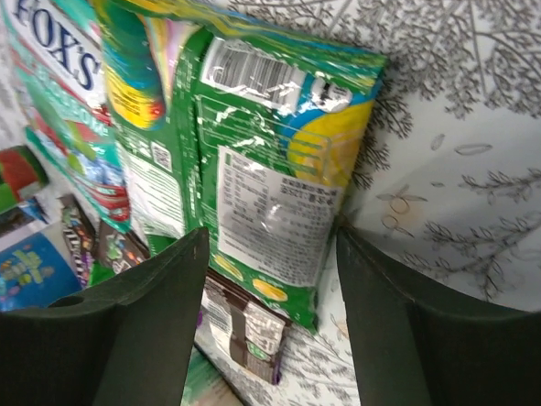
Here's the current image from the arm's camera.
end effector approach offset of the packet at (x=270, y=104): 1.1 cm
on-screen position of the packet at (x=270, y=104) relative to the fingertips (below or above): above
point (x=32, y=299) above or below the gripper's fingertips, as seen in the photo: below
